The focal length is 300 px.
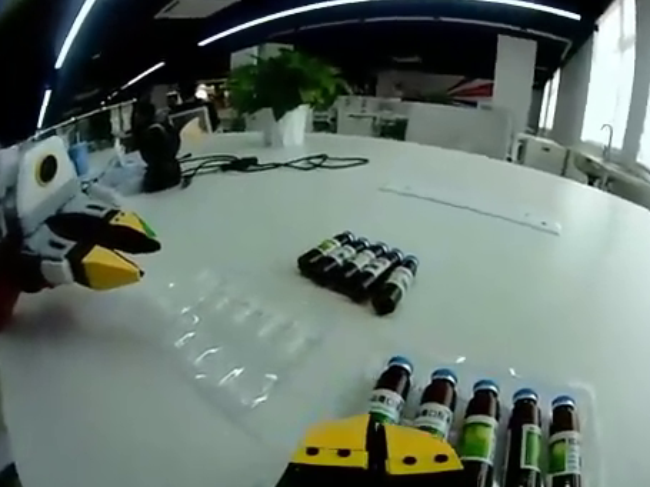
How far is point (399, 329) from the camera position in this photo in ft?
0.666

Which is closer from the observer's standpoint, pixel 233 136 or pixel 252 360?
pixel 252 360

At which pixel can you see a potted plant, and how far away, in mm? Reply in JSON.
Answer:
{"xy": [282, 89], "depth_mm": 784}

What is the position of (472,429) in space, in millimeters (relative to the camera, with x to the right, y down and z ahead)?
(64, 85, 107)

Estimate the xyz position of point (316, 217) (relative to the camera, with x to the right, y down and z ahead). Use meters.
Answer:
(-0.011, -0.033, 0.387)

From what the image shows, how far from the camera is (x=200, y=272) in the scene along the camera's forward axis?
0.933 ft

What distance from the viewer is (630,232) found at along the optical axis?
36.4cm

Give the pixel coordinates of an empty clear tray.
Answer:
[233,336]

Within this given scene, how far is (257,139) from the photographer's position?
1.107 m

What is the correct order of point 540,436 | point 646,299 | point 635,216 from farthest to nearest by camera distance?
point 635,216 > point 646,299 > point 540,436

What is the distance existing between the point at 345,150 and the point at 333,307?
0.651 m

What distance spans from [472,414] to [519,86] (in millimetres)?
5475

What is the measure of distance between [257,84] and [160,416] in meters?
0.853

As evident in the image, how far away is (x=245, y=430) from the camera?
0.457 ft

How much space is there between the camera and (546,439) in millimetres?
95

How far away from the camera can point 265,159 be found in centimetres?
74.5

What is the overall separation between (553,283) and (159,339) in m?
0.361

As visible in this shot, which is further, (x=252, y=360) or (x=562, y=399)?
(x=252, y=360)

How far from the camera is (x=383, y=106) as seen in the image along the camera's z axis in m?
4.388

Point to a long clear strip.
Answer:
[469,209]
